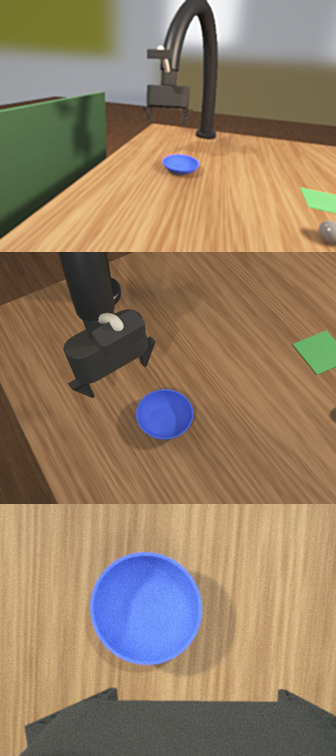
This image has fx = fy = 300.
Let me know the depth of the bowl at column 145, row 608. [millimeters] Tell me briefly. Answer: Somewhere near 309 mm.
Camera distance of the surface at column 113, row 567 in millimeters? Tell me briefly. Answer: Somewhere near 289 mm.
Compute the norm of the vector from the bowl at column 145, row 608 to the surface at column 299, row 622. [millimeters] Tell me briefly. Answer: Close to 156 mm.
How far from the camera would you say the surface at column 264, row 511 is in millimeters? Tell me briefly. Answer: Estimated at 280 mm.
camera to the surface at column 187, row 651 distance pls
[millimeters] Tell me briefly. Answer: Maybe 310 mm.
